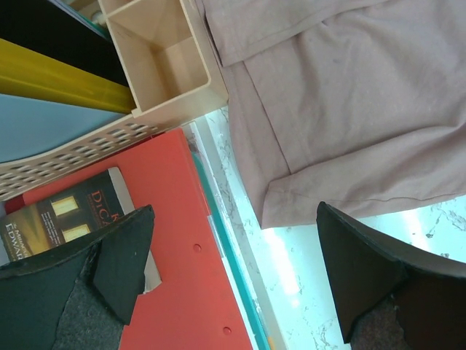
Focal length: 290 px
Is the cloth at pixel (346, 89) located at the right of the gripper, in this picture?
Yes.

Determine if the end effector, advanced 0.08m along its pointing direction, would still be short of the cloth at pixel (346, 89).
Yes.

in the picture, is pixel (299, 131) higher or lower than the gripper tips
Higher.

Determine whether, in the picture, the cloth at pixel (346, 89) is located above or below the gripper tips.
Above.

